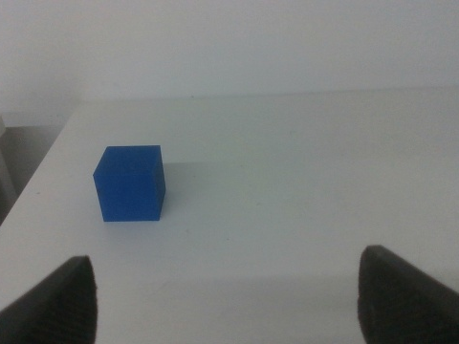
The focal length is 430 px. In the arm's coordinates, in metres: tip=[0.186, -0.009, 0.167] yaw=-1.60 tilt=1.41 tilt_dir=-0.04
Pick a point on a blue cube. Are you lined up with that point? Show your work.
Blue cube: at (130, 183)
Going straight down, the gripper lands: below the picture
Error right in the picture ≈ -0.077 m
Error up in the picture ≈ 0.227 m
Picture right, in the arm's axes = (cos(yaw), sin(yaw)) = (cos(-1.60), sin(-1.60)) = (-0.029, -1.000)
Picture up, in the arm's axes = (-sin(yaw), cos(yaw)) = (1.000, -0.029)
Move = error right × picture right + error up × picture up = -0.077 × (-0.029, -1.000) + 0.227 × (1.000, -0.029) = (0.229, 0.070) m
Goal = tip + move = (0.186, -0.009) + (0.229, 0.070) = (0.415, 0.061) m
Length of the move = √(0.229² + 0.070²) = 0.239 m
Lined up (within 0.02 m)? 0.239 ≥ 0.02, so no
